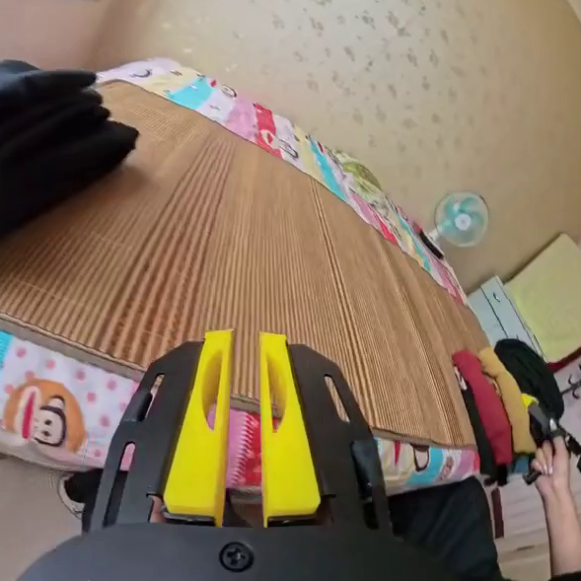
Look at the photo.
Measured from the camera, point (449, 159) sits behind point (241, 279) by 1.329 metres.
The camera's distance to point (224, 269) comes out to 0.439 metres.
The camera's distance to point (96, 128) comes out to 0.340 metres.
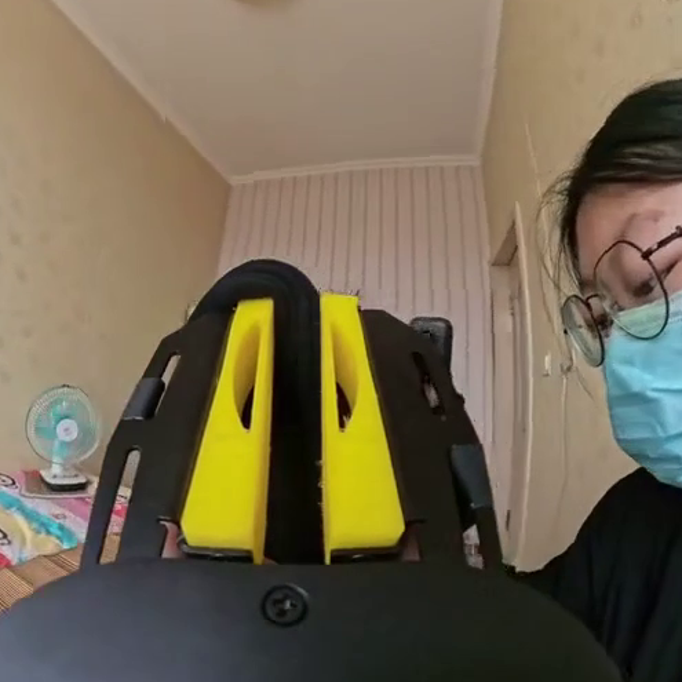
Measured from the camera, point (390, 270) sits behind point (14, 347) by 1.677 metres.
The camera's distance to point (177, 312) comes out to 3.129 metres.
The camera's distance to point (204, 226) comes out to 3.464 metres.
